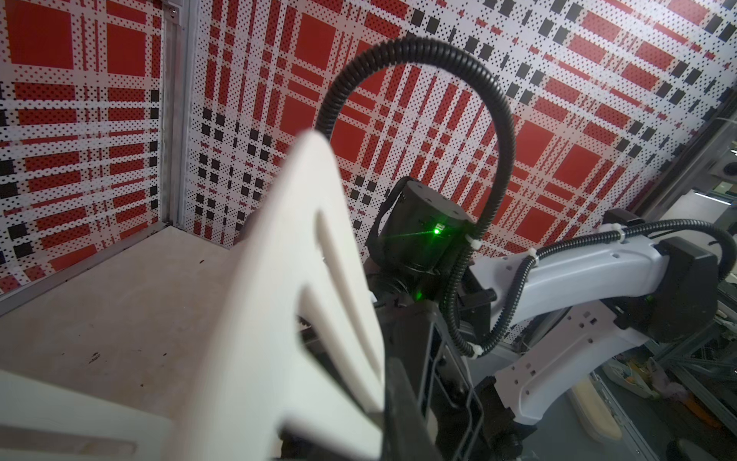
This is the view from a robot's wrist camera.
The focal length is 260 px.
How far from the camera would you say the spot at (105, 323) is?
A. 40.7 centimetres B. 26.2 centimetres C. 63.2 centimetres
A
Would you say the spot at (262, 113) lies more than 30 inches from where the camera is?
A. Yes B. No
B
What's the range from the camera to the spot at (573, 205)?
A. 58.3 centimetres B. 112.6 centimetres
A
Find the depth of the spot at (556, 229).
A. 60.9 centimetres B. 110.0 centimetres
A
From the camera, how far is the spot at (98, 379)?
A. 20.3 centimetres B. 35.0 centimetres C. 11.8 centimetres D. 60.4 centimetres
B
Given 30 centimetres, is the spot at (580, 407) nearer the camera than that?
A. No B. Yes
A
